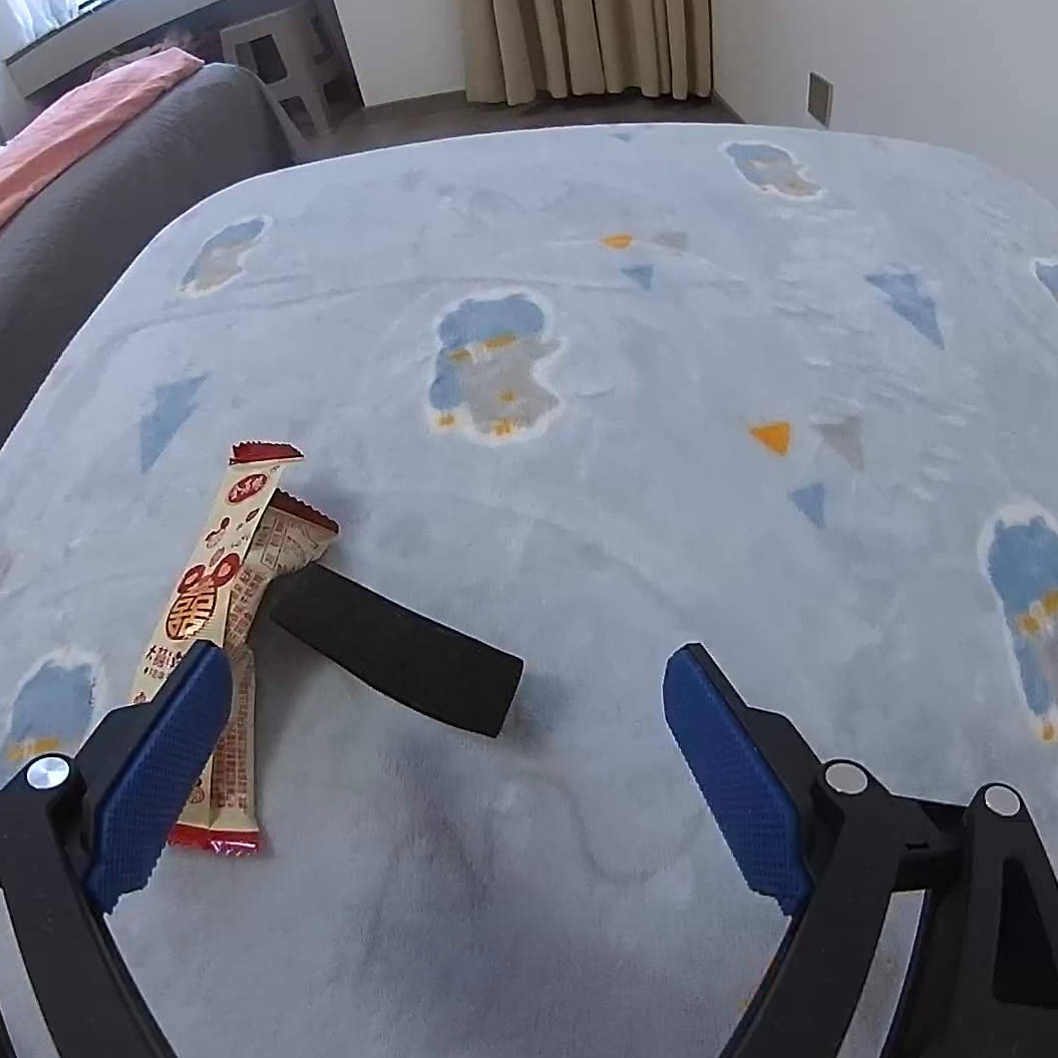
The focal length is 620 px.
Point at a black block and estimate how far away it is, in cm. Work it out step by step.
Location: (397, 645)
Opposite edges: (371, 687), (408, 609)
Apparent size = √((408 - 371)² + (687 - 609)²) = 86 px
True size ≈ 2.0 cm
Depth = focal length × true size / apparent size = 620 × 2.0 / 86 = 14.4 cm
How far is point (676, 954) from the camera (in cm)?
10.4
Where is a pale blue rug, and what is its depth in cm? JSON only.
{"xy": [650, 414], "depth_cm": 20.3}
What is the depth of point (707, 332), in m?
0.222
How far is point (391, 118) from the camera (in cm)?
166.5
